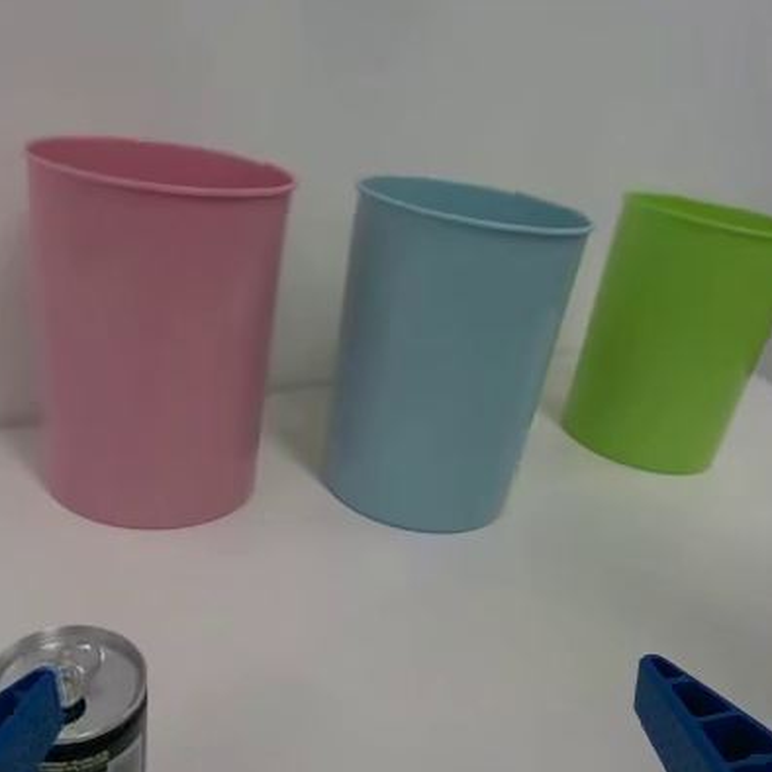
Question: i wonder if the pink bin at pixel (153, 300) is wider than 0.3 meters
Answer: no

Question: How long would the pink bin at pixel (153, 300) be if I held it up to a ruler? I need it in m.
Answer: Roughly 0.267 meters at its longest.

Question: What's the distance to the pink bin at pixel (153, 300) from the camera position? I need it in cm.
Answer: About 43.9 centimeters.

